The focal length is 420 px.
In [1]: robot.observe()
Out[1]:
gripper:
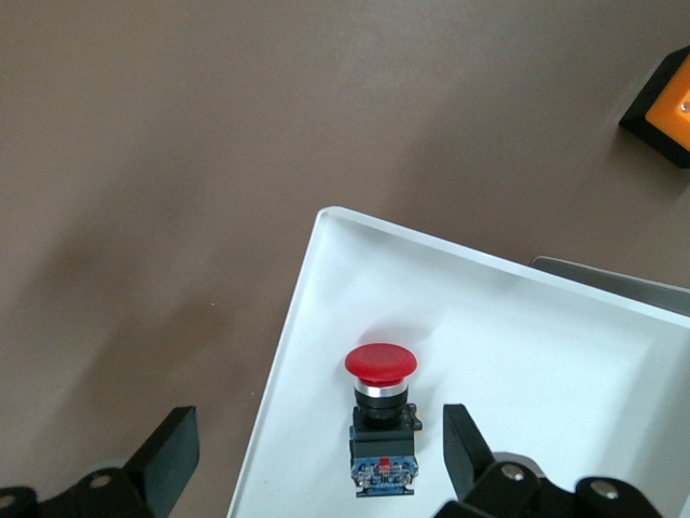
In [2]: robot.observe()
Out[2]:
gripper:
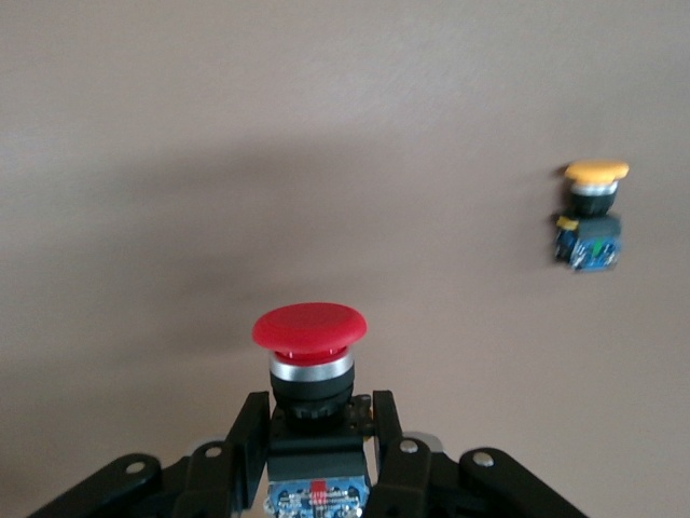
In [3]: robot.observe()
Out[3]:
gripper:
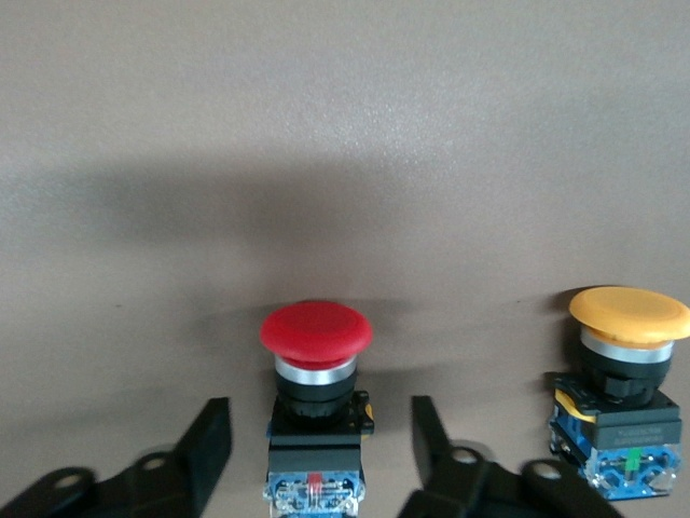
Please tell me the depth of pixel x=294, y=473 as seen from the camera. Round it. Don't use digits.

six inches

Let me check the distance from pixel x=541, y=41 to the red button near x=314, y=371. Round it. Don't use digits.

five inches

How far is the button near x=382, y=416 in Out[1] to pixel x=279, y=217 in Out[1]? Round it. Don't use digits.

eight inches

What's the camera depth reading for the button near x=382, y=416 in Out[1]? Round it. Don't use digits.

nine inches

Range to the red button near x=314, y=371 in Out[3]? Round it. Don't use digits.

five inches

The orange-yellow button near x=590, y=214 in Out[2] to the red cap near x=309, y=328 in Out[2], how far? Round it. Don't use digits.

ten inches

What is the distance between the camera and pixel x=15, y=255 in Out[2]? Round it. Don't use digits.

twelve inches

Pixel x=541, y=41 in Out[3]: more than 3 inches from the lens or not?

yep

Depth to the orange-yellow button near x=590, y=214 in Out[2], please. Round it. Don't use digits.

twelve inches

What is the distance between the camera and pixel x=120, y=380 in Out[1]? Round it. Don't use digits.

sixteen inches

